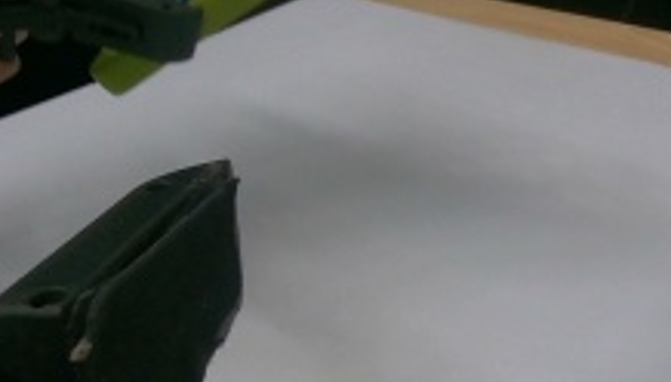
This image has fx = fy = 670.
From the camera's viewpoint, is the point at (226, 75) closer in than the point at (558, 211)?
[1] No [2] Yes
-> 1
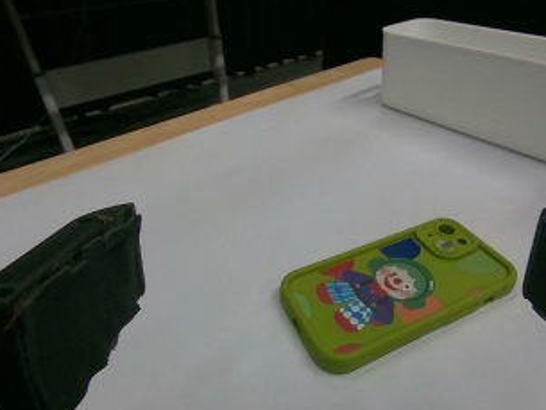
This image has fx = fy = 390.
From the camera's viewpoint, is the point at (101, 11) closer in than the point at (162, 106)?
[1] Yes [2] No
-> 1
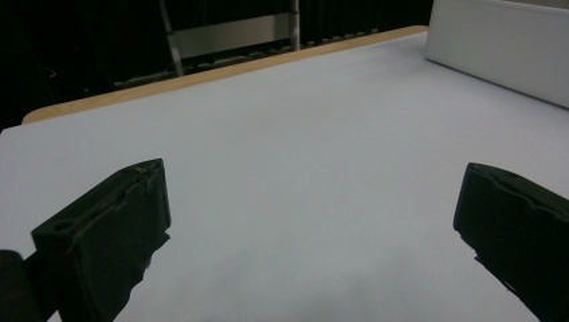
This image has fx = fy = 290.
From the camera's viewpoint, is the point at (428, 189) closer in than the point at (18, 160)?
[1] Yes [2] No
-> 1
